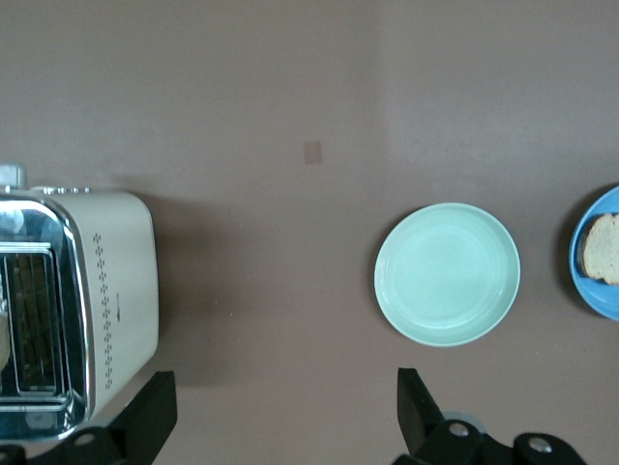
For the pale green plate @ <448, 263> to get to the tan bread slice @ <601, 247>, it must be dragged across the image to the right.
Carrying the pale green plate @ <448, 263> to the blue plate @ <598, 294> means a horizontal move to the right in the frame.
